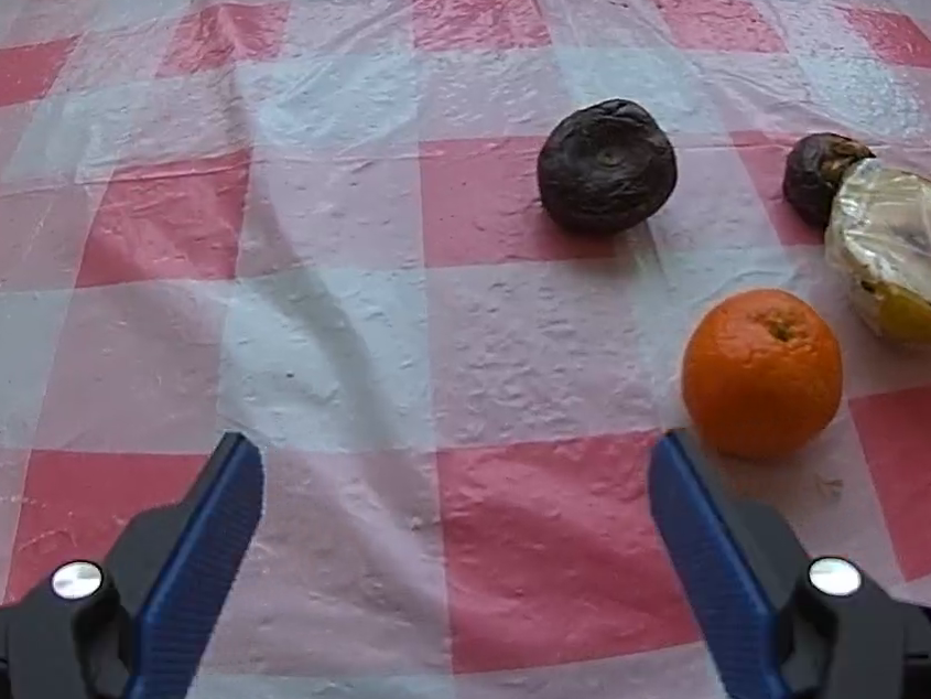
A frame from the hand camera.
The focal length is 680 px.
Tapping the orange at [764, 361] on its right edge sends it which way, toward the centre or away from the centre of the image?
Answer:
Toward the centre.
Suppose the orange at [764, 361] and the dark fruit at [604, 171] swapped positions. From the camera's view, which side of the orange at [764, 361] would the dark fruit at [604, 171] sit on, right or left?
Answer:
Right.
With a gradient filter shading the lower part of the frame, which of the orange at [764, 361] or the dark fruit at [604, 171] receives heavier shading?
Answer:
The orange.
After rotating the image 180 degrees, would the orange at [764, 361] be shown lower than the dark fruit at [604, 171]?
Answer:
No.
